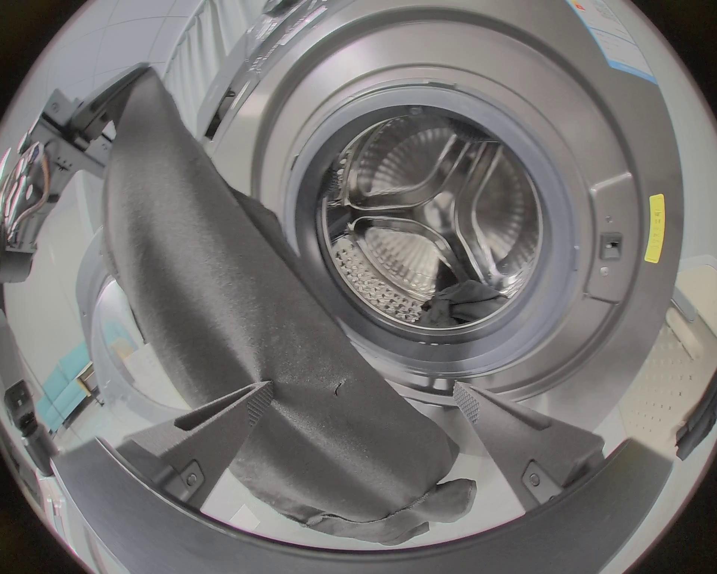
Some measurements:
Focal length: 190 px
Which sits in front relative to the camera, the point at (x=251, y=144) or the point at (x=516, y=216)? the point at (x=251, y=144)
Work out how far the point at (x=290, y=201) is from the camera's viewpoint. 22.0 cm
What's nearer the camera in this picture, the point at (x=264, y=138) or the point at (x=428, y=286)? the point at (x=264, y=138)
Distance, the point at (x=290, y=201) to the point at (x=516, y=216)? 43.6 cm
How far into the scene is the point at (x=308, y=203), counting from the camera? 24.2 cm
If I'm looking through this camera, how far away is the point at (x=472, y=340)? 24.2 cm
How long would a straight line from the point at (x=428, y=286) to the point at (x=472, y=340) be? 28.9 cm
Estimate the real-world distance between the point at (x=251, y=144) and the point at (x=264, y=138). 2.1 cm
